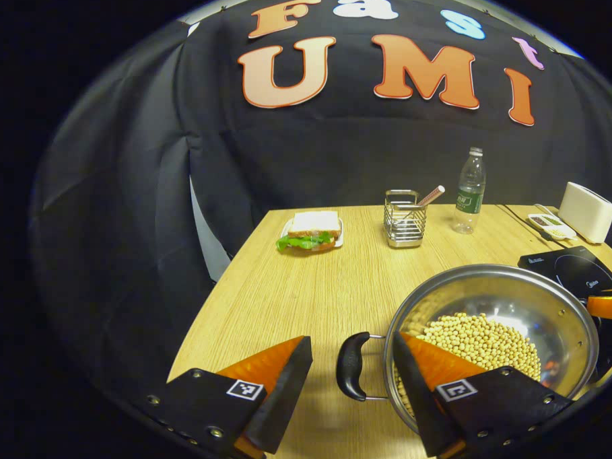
Input: I want to know how far pixel <341, 259> is from the camera. Use centimeters. No need to be exact.
Output: 41 centimetres
Input: Pixel <235, 123> vs pixel <416, 87>: how much deeper into the scene is the first in centimeters? No need to be exact.
Output: 18 centimetres
Input: Quick one: pixel <448, 259> nearer the lens than pixel <212, 322>? Write 1 for yes and 0 for no.
Output: 0
Input: How far is pixel <345, 251> from me, looking through this camera in centimeters? No need to be exact.
Output: 43 centimetres
Input: depth from camera for pixel <485, 305>
Use centimeters. No need to be exact.
Output: 19 centimetres
Input: Straight-line distance, pixel <212, 322> to pixel <235, 123> in centimeters? No need to be exact.
Output: 69 centimetres
